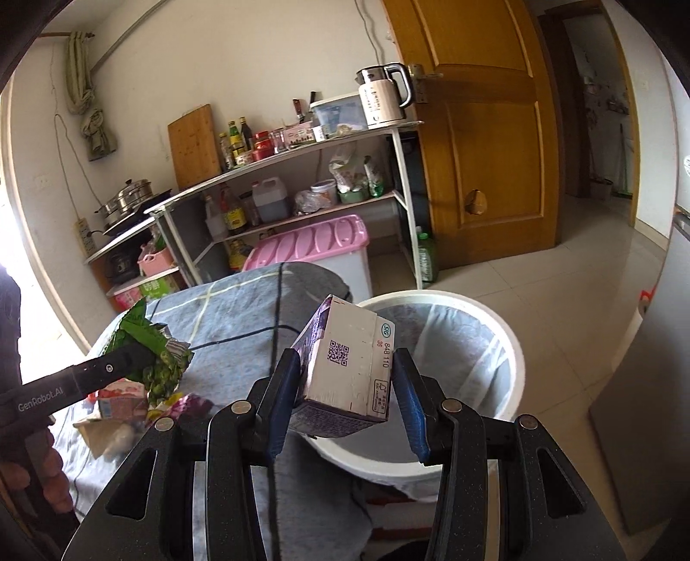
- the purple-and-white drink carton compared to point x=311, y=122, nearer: the purple-and-white drink carton
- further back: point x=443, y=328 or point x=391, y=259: point x=391, y=259
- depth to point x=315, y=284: 20.8 inches
